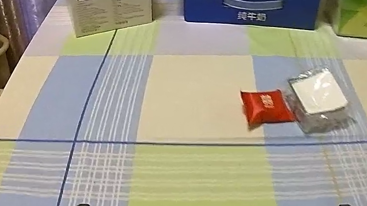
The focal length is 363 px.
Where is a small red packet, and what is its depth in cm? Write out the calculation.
Pixel: (265, 109)
Edges: (264, 91), (271, 123)
Size in pixels = sqrt((271 - 264)^2 + (123 - 91)^2) = 33 px
Physical size ≈ 3.8 cm
Distance = focal length * physical size / size in pixels = 363 * 3.8 / 33 = 41.8 cm
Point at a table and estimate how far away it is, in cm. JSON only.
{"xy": [131, 101], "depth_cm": 44.1}
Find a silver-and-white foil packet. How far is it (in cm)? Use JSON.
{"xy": [320, 99], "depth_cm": 41.7}
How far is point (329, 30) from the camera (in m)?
0.602
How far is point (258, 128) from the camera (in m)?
0.423
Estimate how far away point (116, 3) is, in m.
0.529
